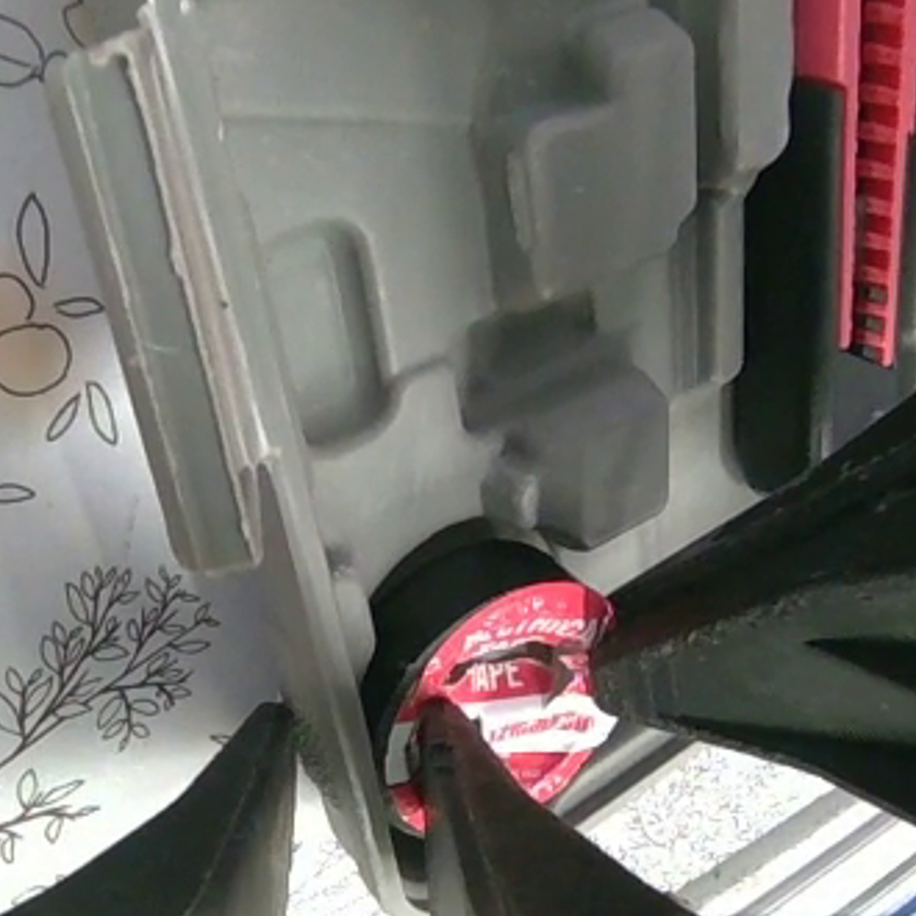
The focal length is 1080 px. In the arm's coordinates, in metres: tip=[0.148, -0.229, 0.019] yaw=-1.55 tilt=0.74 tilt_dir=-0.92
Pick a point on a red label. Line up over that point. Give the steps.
Red label: pixel (509, 664)
Going straight down, the gripper lands at: (355, 723)
Error right in the picture ≈ 0.024 m
Error up in the picture ≈ 0.003 m
Picture right, in the arm's axes = (cos(yaw), sin(yaw)) = (cos(-1.55), sin(-1.55)) = (0.021, -1.000)
Picture up, in the arm's axes = (-sin(yaw), cos(yaw)) = (1.000, 0.021)
Move = error right × picture right + error up × picture up = 0.024 × (0.021, -1.000) + 0.003 × (1.000, 0.021) = (0.004, -0.024) m
New position = tip + move = (0.148, -0.229) + (0.004, -0.024) = (0.152, -0.253) m
Length of the move = √(0.004² + (-0.024)²) = 0.024 m
Lined up already (within 0.02 m)? 0.024 ≥ 0.02, so no
